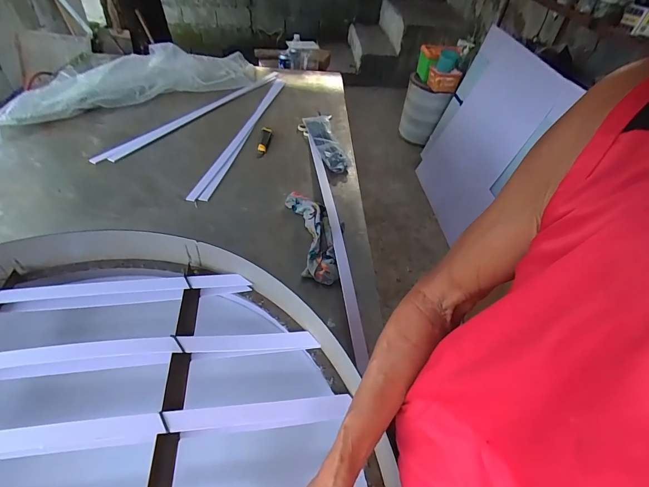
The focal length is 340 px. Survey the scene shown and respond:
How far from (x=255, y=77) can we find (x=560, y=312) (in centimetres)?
167.7

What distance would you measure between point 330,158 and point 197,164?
0.480m

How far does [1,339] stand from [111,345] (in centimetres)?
24.1

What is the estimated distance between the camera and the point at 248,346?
565 mm

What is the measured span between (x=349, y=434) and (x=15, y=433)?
1.386 ft

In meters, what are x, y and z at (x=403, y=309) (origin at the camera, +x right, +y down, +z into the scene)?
(0.096, 0.080, 0.420)

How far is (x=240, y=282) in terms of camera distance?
64.3 cm

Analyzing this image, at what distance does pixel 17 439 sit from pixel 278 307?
0.386 metres

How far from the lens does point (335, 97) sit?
5.286 ft

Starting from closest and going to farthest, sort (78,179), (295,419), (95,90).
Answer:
(295,419), (78,179), (95,90)

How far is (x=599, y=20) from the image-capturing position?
1.516 metres

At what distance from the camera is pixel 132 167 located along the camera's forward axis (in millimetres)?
1040

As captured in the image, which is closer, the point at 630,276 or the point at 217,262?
the point at 630,276

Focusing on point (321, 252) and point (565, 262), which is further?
point (321, 252)

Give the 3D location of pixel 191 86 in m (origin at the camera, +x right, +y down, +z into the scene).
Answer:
(-0.540, -0.634, 1.392)

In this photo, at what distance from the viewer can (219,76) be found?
142.6 centimetres

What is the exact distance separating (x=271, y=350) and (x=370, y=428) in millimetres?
242

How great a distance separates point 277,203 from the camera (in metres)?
0.970

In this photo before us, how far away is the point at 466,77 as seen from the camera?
234.3 cm

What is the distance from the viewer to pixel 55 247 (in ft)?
2.056

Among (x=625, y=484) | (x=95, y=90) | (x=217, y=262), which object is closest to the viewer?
(x=625, y=484)

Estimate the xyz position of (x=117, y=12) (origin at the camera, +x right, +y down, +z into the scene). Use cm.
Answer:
(-118.5, -131.9, 196.5)

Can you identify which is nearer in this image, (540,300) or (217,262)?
(540,300)
